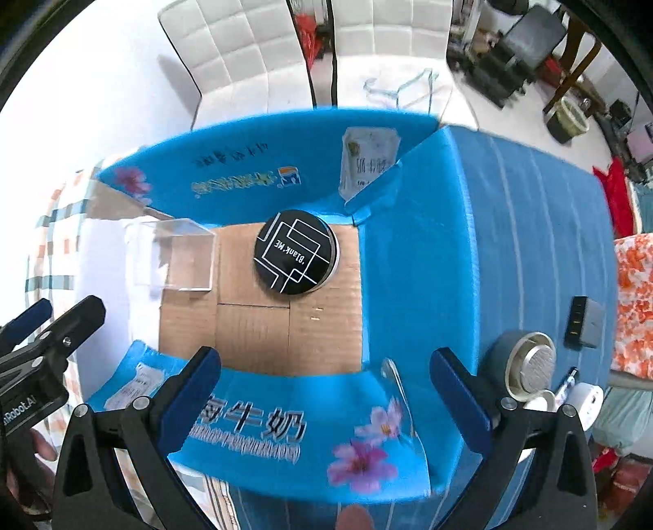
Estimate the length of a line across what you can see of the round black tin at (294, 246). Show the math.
Actual size ≈ 7.2 cm
Edges: (290, 209), (300, 294)
Size in the image = √((300 − 290)² + (294 − 209)²) = 86 px
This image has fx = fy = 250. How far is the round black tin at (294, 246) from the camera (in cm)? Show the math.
Distance = focal length × actual size ÷ size in the image = 250 × 7.2 ÷ 86 = 20.9 cm
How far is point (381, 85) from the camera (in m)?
0.561
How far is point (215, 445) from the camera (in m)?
0.148
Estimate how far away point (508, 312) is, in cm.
21.0
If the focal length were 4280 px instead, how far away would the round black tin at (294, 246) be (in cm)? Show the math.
Distance = focal length × actual size ÷ size in the image = 4280 × 7.2 ÷ 86 = 358.3 cm
